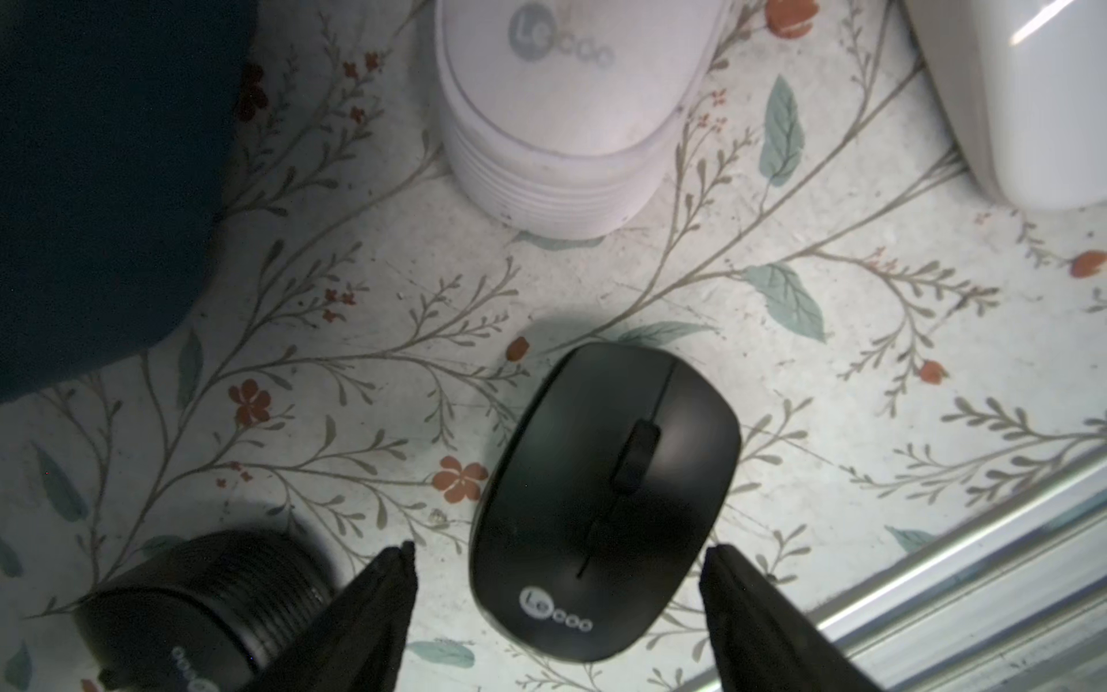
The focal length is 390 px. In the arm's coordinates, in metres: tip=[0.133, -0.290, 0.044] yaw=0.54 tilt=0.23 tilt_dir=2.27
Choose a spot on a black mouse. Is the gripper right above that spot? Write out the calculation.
Black mouse: at (606, 503)
Spot straight below the gripper: (552, 558)
Offset right in the picture ≈ 0.012 m
Offset up in the picture ≈ 0.015 m
Picture right, in the arm's axes = (cos(yaw), sin(yaw)) = (cos(0.54), sin(0.54)) = (0.858, 0.514)
Picture up, in the arm's axes = (-sin(yaw), cos(yaw)) = (-0.514, 0.858)
Move = offset right · picture right + offset up · picture up = 0.012 · (0.858, 0.514) + 0.015 · (-0.514, 0.858) = (0.003, 0.019) m
New position = tip + move = (0.133, -0.290) + (0.003, 0.019) = (0.136, -0.271) m
Length of the move = √(0.003² + 0.019²) = 0.019 m
Lined up (within 0.02 m)? 0.019 < 0.02, so yes
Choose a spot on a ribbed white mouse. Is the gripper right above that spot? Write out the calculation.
Ribbed white mouse: at (570, 90)
Spot straight below the gripper: (552, 558)
Offset right in the picture ≈ 0.003 m
Offset up in the picture ≈ 0.098 m
Picture right, in the arm's axes = (cos(yaw), sin(yaw)) = (cos(0.54), sin(0.54)) = (0.858, 0.514)
Picture up, in the arm's axes = (-sin(yaw), cos(yaw)) = (-0.514, 0.858)
Move = offset right · picture right + offset up · picture up = 0.003 · (0.858, 0.514) + 0.098 · (-0.514, 0.858) = (-0.048, 0.086) m
New position = tip + move = (0.133, -0.290) + (-0.048, 0.086) = (0.085, -0.204) m
Length of the move = √((-0.048)² + 0.086²) = 0.098 m
Lined up (within 0.02 m)? 0.098 ≥ 0.02, so no
